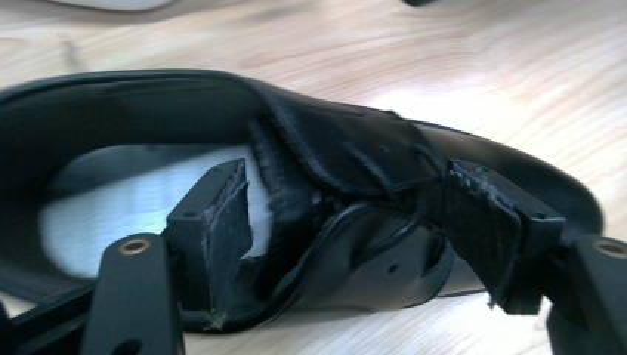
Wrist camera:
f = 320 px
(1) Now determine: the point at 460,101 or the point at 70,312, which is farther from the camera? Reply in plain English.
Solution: The farther one is the point at 460,101.
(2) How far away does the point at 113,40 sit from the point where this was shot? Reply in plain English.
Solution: I'd say 188 mm.
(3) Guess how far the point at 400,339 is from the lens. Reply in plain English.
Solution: That's 181 mm.
